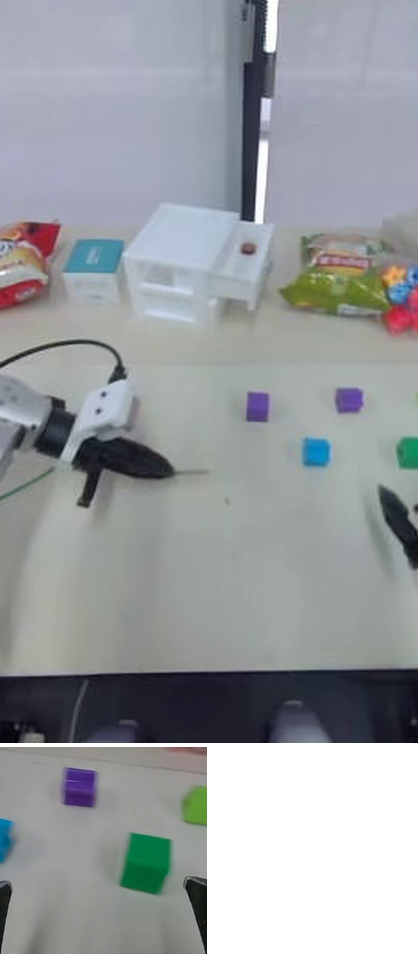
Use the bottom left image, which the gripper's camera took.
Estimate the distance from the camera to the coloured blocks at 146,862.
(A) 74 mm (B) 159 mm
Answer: (B)
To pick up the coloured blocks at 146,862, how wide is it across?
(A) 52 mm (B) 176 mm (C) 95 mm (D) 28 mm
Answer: (D)
